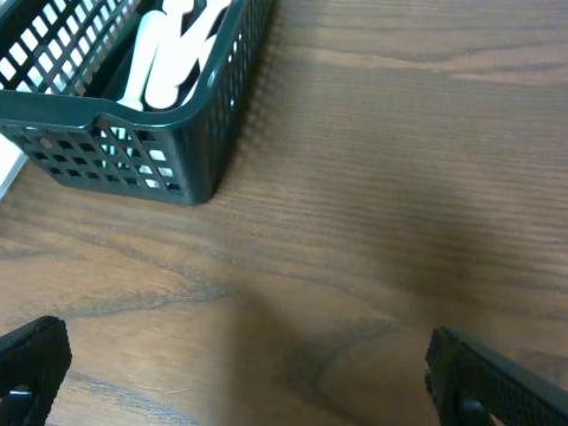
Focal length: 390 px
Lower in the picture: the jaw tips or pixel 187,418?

In the picture, pixel 187,418 appears lower than the jaw tips.

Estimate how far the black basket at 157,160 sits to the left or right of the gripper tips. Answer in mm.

40 mm to the left to line up with the black basket at 157,160.

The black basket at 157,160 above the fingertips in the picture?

Yes.

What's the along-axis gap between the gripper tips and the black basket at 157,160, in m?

That'd be 0.098 m.

